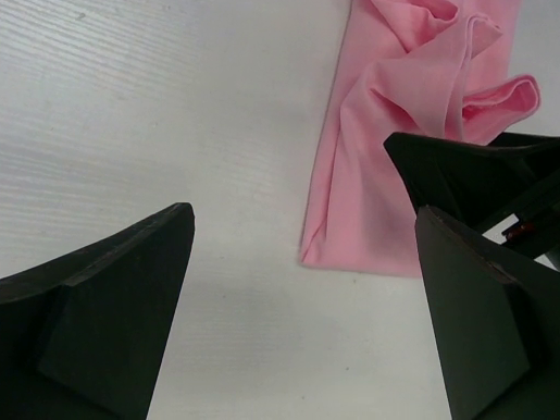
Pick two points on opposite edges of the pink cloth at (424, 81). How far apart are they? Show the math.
True size ≈ 15.2 cm
Edges: (337, 72), (537, 94)
Size in the image = √((537 - 337)² + (94 - 72)²) = 201 px
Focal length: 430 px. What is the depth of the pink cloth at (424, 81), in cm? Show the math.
Distance from the camera = focal length · true size / size in the image = 430 · 15.2 / 201 = 32.5 cm
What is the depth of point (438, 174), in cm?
23.3
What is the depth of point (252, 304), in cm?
28.8
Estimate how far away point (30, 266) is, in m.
0.230
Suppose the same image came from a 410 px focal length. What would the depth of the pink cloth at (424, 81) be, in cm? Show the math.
Distance from the camera = focal length · true size / size in the image = 410 · 15.2 / 201 = 31.0 cm
